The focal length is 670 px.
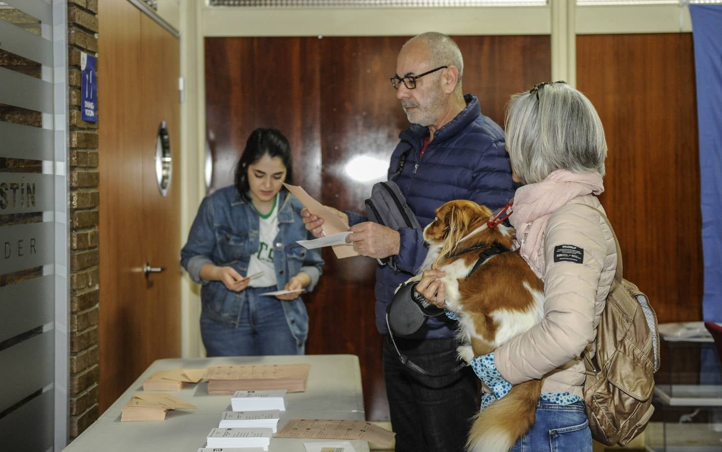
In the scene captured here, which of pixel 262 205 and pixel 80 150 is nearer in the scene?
pixel 80 150

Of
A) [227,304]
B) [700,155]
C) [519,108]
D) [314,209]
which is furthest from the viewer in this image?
[700,155]

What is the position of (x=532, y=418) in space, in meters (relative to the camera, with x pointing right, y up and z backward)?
(0.38, -0.43, -1.51)

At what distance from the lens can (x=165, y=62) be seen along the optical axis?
3541 mm

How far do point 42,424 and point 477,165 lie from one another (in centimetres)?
173

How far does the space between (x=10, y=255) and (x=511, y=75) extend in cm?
283

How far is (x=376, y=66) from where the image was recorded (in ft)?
12.7

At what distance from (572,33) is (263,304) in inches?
91.4

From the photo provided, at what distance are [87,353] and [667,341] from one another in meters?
2.82

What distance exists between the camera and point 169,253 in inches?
144

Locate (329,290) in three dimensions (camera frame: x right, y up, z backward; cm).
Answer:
(-19, -38, -395)

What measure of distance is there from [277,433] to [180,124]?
2.49m

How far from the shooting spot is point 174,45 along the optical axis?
371cm

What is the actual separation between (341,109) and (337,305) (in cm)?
115

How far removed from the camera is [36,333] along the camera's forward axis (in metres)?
2.29

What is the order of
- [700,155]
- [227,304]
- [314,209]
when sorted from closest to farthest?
[314,209] < [227,304] < [700,155]

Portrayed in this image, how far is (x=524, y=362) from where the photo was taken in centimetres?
145

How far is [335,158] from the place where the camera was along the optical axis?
3.92 metres

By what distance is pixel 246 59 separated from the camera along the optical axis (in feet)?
12.7

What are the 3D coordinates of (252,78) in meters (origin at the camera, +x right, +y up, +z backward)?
(-0.62, 0.85, -3.87)

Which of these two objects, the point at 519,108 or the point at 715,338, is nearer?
the point at 519,108

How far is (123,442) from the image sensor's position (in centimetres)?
167

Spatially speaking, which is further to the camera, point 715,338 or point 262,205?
point 262,205
